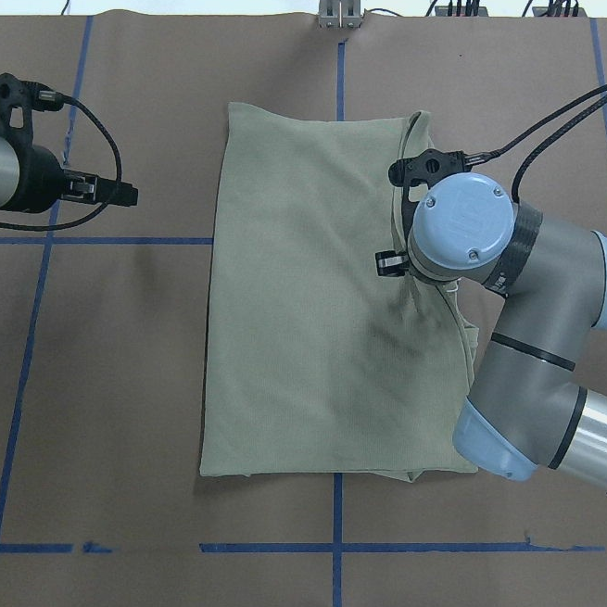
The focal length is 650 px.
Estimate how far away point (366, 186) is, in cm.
92.3
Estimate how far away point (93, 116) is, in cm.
96.9
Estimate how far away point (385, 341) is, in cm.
84.4
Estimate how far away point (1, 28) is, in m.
1.030
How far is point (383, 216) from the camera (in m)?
0.907
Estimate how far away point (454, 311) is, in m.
0.830
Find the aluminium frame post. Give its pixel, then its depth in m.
(339, 6), 0.986 m
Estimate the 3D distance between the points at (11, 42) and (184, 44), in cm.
27.4
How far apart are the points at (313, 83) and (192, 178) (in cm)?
23.9
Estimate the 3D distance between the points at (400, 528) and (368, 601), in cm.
8.8
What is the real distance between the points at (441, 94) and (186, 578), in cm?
75.9
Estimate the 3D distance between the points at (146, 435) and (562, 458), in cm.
50.7
